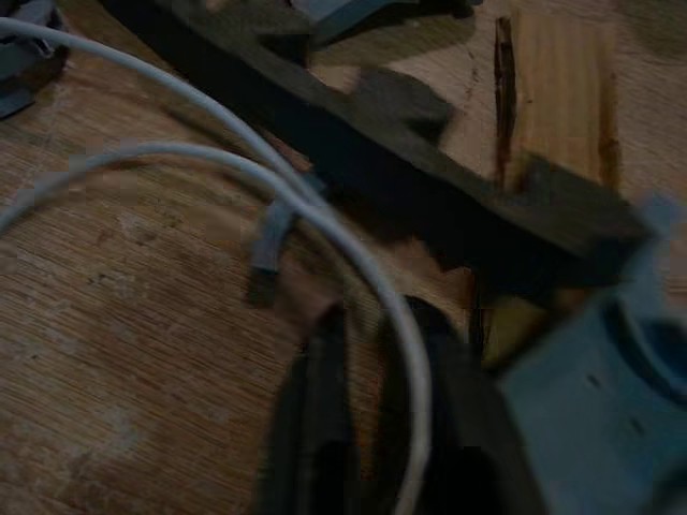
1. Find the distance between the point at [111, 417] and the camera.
It's 9.0 cm away.
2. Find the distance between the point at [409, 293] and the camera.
It's 10.9 cm away.
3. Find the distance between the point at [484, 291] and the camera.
It's 12.1 cm away.
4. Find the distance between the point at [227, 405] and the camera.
It's 9.5 cm away.
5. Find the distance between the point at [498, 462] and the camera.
It's 6.4 cm away.
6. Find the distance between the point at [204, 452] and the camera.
It's 9.1 cm away.
